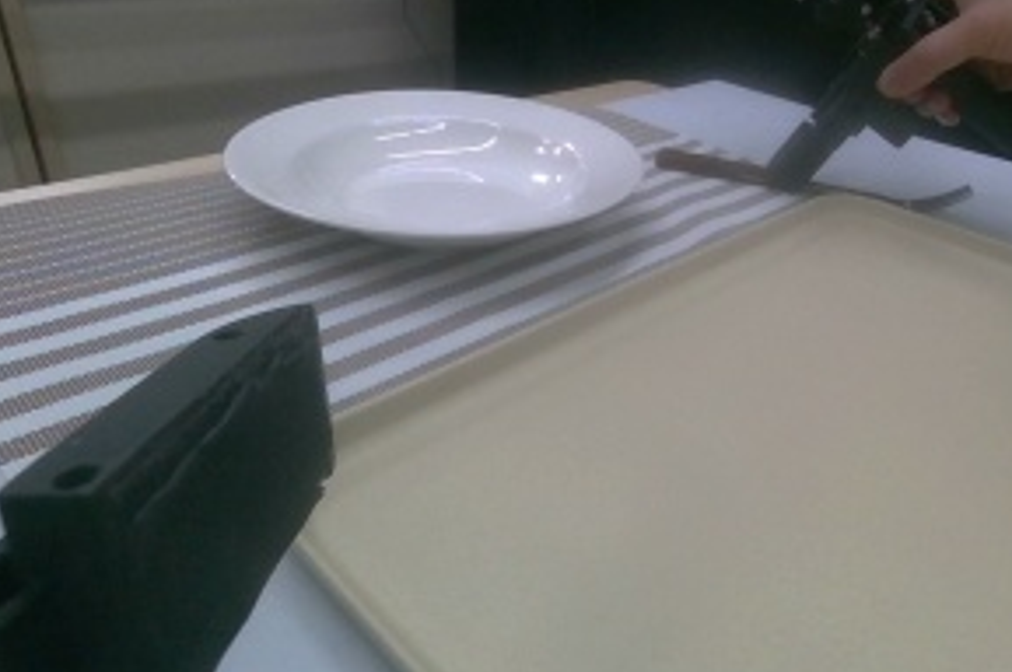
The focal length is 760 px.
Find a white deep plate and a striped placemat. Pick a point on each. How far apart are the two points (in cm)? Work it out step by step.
White deep plate: at (421, 169), depth ≈ 44.6 cm
Striped placemat: at (64, 288), depth ≈ 31.4 cm
Gap across the image ≈ 13.6 cm
Depth gap = 44.6 - 31.4 = 13.2 cm
Distance = sqrt(gap across the image^2 + depth gap^2) = sqrt(13.6^2 + 13.2^2) = 19.0 cm
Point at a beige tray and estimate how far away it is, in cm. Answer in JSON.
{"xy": [709, 502], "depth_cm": 23.9}
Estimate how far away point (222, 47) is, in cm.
148.6
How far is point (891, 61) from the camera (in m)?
0.42
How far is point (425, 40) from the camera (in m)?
1.83
